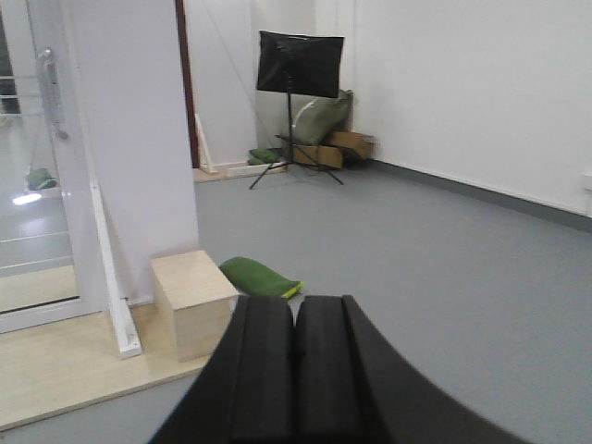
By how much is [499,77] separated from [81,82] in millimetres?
2624

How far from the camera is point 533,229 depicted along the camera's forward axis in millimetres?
2833

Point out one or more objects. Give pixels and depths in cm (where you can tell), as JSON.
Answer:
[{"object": "transparent door", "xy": [28, 212]}, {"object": "curved grey handle", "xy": [51, 92], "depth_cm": 164.7}, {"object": "plain white panel", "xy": [129, 139], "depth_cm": 183.6}]

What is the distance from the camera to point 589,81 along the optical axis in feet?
8.636

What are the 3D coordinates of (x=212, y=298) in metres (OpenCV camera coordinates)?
(-0.292, 0.319, 1.629)

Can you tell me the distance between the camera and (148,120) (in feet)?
6.089

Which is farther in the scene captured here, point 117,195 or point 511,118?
point 511,118

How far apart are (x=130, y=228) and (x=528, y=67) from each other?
2589 mm

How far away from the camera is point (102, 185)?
1798 mm

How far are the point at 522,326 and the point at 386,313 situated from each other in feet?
1.727

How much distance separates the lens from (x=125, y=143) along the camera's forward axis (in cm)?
183.1

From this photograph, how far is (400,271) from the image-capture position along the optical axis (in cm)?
231.4

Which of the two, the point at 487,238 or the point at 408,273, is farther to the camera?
the point at 487,238

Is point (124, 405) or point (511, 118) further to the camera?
point (511, 118)

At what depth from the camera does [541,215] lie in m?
3.032

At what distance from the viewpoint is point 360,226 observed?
297.4cm

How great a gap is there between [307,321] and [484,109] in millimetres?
3509

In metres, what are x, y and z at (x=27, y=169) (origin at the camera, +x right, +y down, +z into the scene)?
(-0.973, -0.142, 1.686)
